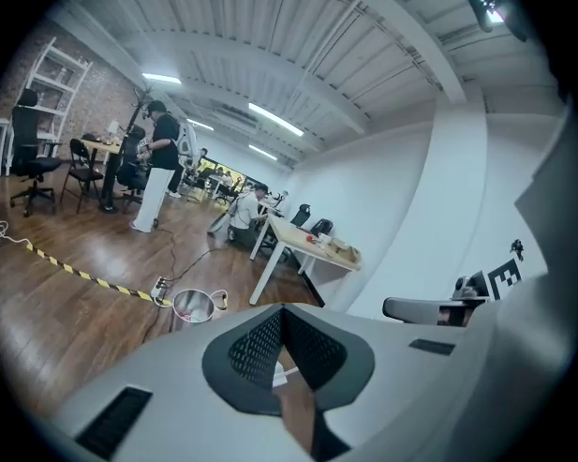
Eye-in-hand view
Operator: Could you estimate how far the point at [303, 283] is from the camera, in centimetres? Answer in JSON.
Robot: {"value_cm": 215.7}
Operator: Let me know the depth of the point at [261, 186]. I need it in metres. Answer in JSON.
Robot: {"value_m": 2.329}
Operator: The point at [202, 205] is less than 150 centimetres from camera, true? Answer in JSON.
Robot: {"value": false}
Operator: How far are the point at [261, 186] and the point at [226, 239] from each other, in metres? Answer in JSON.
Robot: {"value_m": 1.088}
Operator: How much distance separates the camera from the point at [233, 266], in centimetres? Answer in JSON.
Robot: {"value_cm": 167.6}
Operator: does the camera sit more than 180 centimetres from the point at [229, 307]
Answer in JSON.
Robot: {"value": false}
